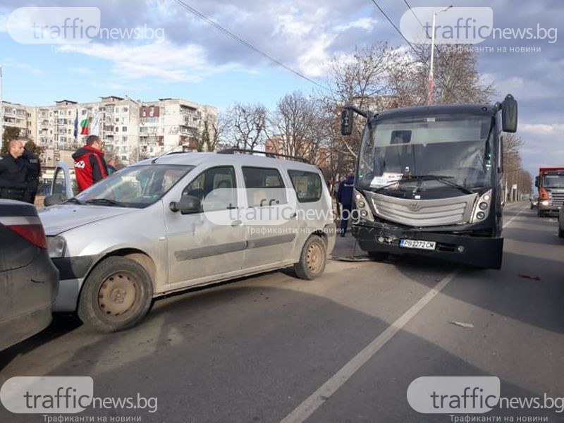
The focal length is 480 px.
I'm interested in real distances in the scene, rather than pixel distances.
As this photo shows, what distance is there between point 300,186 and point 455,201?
2544 millimetres

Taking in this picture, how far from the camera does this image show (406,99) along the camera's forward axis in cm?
2448

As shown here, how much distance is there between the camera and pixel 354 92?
922 inches

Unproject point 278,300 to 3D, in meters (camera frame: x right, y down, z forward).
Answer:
(-0.04, 1.17, 6.25)

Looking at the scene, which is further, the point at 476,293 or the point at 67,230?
the point at 476,293

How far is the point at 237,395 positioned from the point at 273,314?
2115 mm

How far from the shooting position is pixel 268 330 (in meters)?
5.01

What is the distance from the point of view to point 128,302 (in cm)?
487

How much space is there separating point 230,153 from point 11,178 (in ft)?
11.6

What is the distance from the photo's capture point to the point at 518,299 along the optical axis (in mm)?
6605

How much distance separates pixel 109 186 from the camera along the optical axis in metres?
5.83

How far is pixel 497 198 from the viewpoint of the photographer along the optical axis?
25.5 ft

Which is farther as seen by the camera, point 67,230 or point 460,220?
point 460,220

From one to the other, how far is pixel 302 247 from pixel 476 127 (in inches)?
145

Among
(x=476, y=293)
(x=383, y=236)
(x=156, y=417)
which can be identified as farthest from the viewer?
(x=383, y=236)

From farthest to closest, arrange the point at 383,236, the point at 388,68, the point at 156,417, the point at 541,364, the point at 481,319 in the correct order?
the point at 388,68 → the point at 383,236 → the point at 481,319 → the point at 541,364 → the point at 156,417

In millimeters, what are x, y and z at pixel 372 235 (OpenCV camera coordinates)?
(1606, 419, 8438)

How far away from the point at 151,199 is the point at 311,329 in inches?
88.9

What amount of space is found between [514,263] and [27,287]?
9.28 m

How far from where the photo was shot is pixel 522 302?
6.49m

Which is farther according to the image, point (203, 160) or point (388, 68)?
point (388, 68)

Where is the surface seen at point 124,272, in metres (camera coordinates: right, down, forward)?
(-1.59, 0.62, 4.81)

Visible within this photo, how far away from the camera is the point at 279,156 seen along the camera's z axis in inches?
303
